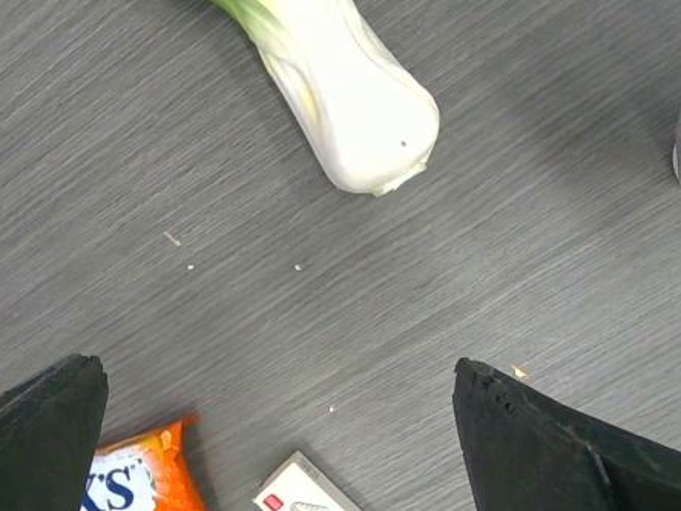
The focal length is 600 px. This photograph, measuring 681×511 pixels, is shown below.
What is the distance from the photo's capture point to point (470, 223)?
0.293 metres

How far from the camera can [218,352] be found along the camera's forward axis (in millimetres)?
304

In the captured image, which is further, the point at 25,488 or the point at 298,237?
the point at 298,237

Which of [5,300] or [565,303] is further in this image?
[5,300]

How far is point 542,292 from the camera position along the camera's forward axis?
290mm

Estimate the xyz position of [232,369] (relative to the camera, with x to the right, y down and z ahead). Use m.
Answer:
(-0.056, 0.058, 0.303)

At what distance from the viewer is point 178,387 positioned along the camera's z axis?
1.002ft

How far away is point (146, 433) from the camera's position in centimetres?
28.6

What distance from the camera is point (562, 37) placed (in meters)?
0.290

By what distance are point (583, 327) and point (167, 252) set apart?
0.206 m

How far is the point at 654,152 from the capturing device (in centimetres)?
28.6

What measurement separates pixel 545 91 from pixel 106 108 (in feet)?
0.710

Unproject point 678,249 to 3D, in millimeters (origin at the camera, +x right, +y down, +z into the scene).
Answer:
(153, -2, 285)

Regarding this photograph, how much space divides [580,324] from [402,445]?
102mm

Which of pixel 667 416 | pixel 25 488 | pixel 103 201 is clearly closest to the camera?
pixel 25 488

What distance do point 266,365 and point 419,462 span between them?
0.090m

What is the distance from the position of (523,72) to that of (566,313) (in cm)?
11.4

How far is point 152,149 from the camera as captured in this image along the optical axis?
0.307m

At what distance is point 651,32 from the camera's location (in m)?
0.287

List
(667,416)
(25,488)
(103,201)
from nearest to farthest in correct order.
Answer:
(25,488)
(667,416)
(103,201)

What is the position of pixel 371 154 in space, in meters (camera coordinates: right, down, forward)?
(0.012, -0.040, 0.244)

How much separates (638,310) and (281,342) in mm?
168

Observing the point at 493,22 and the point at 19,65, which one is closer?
the point at 493,22
